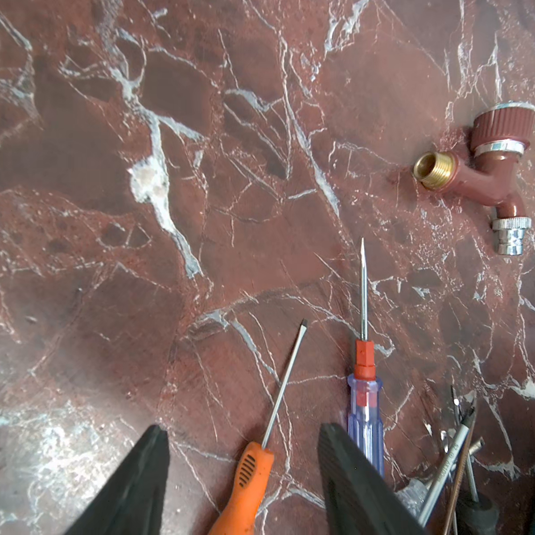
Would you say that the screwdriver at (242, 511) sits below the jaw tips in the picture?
Yes.
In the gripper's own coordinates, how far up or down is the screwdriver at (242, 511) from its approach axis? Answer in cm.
9.1 centimetres down.
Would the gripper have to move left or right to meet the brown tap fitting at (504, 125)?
Right.
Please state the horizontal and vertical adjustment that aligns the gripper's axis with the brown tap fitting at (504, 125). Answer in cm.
19.6 centimetres to the right, 7.5 centimetres up.
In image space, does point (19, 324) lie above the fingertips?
Yes.
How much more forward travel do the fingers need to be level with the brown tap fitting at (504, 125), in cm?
18.2 centimetres.
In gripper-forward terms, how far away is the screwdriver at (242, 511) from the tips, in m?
0.024 metres.
